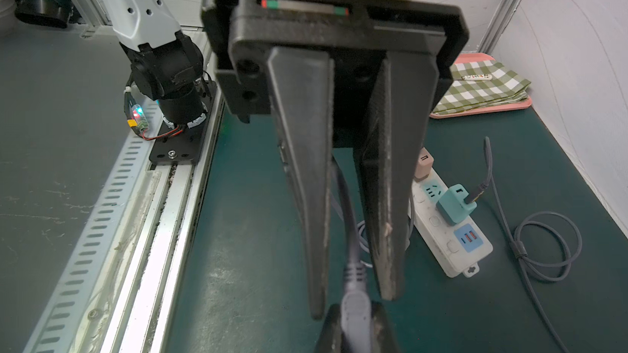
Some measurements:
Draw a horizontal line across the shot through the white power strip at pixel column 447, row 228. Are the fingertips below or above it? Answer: Below.
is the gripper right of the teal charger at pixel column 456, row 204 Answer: No.
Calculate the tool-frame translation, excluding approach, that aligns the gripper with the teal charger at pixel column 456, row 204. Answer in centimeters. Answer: Right: 15.1 cm and down: 11.7 cm.
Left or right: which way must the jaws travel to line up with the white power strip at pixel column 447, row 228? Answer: Right.
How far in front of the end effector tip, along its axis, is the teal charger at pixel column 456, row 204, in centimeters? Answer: Approx. 25.9 cm.
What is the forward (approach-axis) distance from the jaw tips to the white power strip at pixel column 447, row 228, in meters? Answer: Approx. 0.256 m.
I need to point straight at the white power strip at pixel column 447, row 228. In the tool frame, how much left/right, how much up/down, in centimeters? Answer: Right: 14.3 cm and down: 15.7 cm.
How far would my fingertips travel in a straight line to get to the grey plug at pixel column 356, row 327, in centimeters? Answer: Approx. 1.6 cm.
